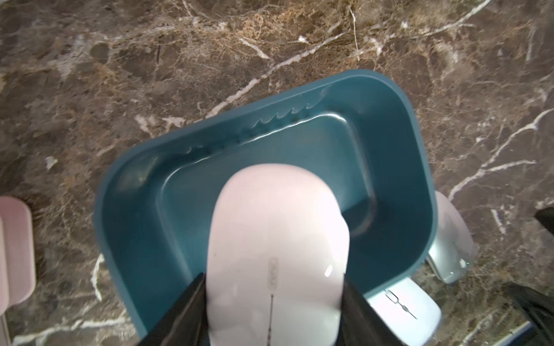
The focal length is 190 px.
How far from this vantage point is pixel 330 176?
215 mm

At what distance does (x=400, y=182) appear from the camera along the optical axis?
18.6 cm

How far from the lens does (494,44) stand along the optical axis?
0.24m

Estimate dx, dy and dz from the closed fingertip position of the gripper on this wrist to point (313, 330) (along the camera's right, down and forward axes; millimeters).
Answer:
(16, 5, -22)

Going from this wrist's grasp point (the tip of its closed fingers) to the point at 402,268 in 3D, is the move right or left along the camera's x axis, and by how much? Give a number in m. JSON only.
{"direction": "right", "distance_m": 0.111}

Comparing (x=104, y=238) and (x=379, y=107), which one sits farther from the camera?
(x=379, y=107)

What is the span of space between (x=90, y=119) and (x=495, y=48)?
466 millimetres

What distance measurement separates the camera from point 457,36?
235mm

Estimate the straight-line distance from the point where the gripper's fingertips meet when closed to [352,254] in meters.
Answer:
0.14

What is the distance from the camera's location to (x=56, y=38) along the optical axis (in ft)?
0.56

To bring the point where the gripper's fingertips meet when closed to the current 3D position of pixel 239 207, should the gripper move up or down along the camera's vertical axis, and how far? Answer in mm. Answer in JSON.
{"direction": "up", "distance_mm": 37}

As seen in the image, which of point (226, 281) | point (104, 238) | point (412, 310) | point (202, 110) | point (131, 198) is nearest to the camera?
point (226, 281)

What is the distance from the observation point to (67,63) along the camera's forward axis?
0.17m

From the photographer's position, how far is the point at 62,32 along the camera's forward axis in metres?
0.17

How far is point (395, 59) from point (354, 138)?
4.00 inches

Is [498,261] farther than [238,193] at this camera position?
Yes

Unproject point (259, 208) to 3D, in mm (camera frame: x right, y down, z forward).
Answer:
(-4, 13, 77)

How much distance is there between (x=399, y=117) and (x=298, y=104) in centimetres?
8.5

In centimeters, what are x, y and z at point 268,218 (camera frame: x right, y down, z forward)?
(-0.1, 1.7, 7.6)

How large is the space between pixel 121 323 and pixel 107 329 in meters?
0.01

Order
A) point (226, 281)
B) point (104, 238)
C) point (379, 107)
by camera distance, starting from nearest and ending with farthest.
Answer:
point (226, 281) < point (104, 238) < point (379, 107)

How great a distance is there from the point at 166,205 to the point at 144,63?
12.8 centimetres

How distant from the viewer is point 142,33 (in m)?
0.18

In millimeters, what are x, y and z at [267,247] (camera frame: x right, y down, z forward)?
(-1, 27, 74)

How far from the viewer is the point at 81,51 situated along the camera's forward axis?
0.573 ft

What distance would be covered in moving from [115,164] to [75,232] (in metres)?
0.12
